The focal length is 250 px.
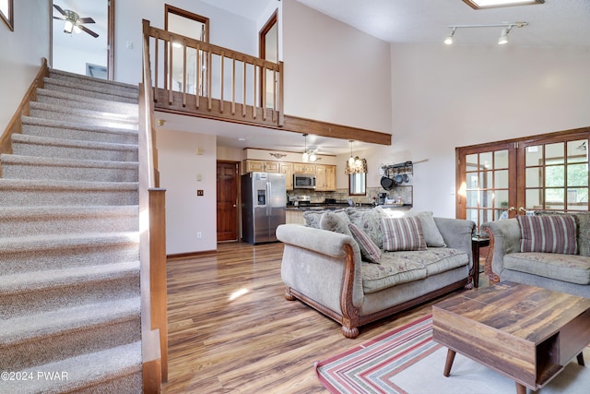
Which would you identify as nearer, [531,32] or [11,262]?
[11,262]

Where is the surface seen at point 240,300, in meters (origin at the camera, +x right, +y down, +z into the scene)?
(-0.58, 1.10, 2.70)

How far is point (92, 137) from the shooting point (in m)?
2.54

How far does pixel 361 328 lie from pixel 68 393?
1.85 m

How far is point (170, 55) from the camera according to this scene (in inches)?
133

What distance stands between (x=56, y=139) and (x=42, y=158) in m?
0.28

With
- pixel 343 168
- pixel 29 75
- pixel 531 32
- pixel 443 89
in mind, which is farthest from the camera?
pixel 343 168

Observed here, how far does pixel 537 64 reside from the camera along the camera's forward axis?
12.1 ft

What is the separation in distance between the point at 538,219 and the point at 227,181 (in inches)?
226

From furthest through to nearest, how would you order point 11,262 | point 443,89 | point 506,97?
point 443,89
point 506,97
point 11,262

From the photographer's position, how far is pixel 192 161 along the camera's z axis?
4793mm

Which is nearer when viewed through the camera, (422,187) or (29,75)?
(29,75)

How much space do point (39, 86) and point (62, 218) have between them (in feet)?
6.96

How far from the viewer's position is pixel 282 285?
3156 mm

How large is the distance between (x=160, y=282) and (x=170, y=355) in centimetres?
79

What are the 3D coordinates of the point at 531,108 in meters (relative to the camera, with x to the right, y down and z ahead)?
(3.51, -1.32, 3.78)

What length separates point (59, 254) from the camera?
1.55m

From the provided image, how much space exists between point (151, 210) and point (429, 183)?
5.15 meters

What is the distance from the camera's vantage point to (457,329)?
4.70 ft

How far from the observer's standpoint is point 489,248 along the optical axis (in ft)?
9.62

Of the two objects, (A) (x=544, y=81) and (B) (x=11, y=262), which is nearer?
(B) (x=11, y=262)

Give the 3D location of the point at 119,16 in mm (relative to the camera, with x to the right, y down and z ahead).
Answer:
(-3160, -3251, 4570)

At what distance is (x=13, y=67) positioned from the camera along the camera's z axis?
2270mm
